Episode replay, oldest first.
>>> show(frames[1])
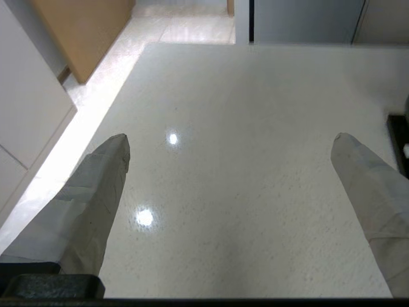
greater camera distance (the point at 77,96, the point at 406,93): point at 77,96
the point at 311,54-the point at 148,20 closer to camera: point at 311,54
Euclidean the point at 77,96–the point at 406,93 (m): 1.7
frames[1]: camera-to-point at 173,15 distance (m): 2.2
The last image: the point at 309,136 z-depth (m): 0.5
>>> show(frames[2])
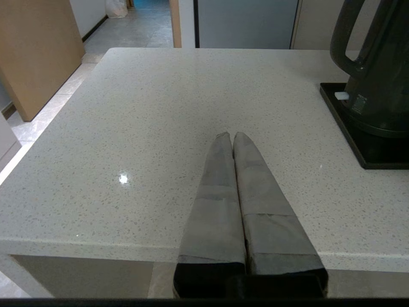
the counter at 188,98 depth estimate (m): 0.6
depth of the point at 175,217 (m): 0.4
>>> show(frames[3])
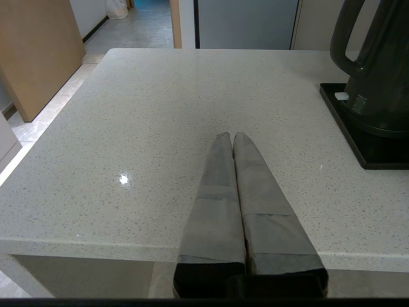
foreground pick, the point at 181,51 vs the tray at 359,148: tray at 359,148
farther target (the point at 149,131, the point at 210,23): point at 210,23
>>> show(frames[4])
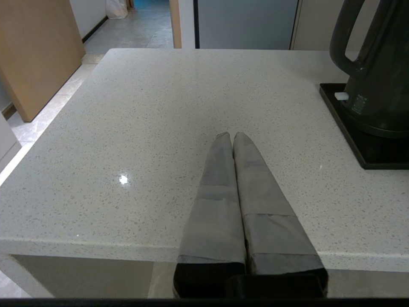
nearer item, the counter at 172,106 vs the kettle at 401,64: kettle
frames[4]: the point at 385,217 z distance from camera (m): 0.3
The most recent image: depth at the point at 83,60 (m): 2.4
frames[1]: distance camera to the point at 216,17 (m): 2.1
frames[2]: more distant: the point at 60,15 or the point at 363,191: point at 60,15
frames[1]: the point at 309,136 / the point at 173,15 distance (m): 2.1
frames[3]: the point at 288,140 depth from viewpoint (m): 0.5
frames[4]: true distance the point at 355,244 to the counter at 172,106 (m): 0.4
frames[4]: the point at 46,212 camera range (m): 0.4
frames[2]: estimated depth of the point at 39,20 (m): 1.8
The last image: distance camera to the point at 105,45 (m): 2.7
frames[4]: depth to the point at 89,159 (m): 0.4
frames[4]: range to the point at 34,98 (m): 1.7
